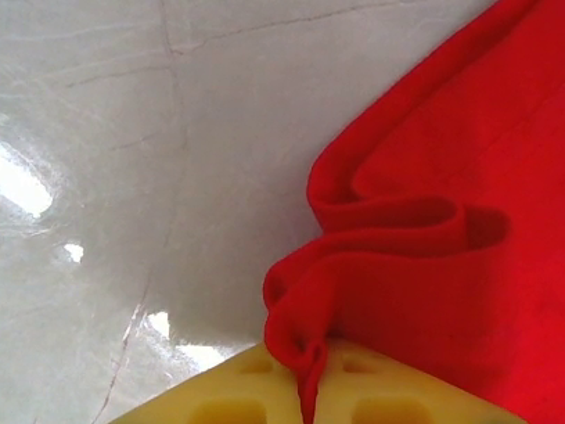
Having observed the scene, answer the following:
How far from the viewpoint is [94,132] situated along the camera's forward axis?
0.084 meters

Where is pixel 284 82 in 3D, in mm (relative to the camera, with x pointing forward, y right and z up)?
(84, 0, 20)

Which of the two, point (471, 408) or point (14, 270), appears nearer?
point (471, 408)

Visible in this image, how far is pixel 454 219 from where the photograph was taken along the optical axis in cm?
9.0

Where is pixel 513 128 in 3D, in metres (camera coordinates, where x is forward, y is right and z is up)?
(0.088, 0.038, 0.014)

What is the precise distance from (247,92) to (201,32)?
1.1 centimetres

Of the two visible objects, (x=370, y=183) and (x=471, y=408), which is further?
(x=370, y=183)

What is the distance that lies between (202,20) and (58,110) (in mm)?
26

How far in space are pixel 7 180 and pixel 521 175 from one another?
8.4cm

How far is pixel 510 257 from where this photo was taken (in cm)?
9.6

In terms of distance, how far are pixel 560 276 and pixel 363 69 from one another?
54mm

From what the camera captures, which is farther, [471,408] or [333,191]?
[333,191]

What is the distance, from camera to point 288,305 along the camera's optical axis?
0.082 meters

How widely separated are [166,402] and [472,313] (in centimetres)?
5.5

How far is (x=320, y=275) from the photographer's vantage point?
3.31 inches

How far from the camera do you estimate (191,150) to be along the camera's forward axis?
0.086m

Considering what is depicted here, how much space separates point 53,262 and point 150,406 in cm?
3.3

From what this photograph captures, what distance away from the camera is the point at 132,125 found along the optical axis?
8.4 centimetres

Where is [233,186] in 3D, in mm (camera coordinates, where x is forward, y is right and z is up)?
(90, -8, 4)

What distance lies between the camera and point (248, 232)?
0.093 meters

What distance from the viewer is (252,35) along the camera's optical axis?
0.080 m
